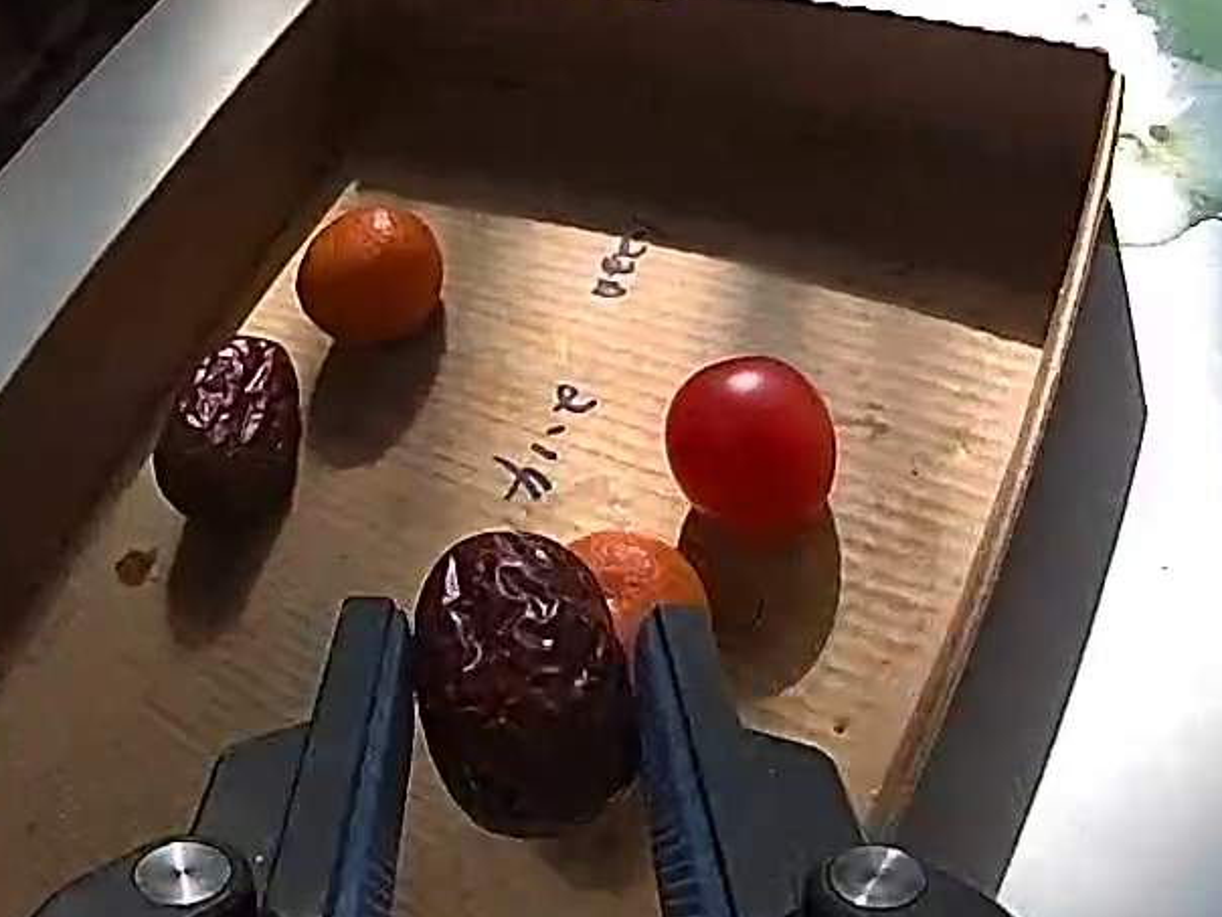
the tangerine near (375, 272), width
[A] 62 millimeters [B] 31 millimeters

B

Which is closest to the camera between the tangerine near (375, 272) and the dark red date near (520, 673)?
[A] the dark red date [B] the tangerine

A

